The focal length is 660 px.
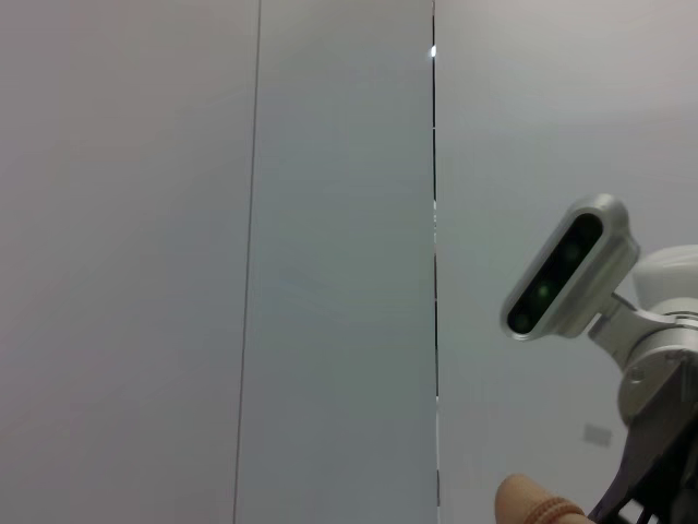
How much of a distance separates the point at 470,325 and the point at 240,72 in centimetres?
50.1

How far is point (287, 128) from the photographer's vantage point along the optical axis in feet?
2.124

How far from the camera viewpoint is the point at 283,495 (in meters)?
0.609

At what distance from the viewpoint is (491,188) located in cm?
92.0

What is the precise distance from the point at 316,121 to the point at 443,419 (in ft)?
1.546

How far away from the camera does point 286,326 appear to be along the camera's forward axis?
24.75 inches

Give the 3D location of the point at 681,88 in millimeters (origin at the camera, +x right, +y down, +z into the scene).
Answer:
(405, -210, 801)

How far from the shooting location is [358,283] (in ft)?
2.485

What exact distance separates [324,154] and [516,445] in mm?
471

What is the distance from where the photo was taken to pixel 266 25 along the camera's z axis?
24.58 inches

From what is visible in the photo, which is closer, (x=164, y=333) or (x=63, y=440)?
(x=63, y=440)

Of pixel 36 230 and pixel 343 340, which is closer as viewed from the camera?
pixel 36 230

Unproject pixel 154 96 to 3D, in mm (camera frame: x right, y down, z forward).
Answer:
(-140, -125, 498)

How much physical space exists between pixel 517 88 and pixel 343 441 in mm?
527

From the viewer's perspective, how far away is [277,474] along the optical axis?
60.4 cm

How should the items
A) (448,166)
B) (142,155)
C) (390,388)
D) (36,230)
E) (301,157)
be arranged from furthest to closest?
(448,166)
(390,388)
(301,157)
(142,155)
(36,230)

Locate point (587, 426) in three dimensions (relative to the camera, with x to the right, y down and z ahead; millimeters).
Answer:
(309, 203, 843)

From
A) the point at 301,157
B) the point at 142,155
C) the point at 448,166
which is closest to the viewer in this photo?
the point at 142,155

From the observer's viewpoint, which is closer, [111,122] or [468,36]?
[111,122]

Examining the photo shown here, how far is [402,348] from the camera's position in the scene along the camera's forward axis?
2.789 ft

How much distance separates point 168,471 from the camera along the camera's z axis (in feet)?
1.598

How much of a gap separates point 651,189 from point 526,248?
0.166 m

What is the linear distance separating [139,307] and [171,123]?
0.475ft
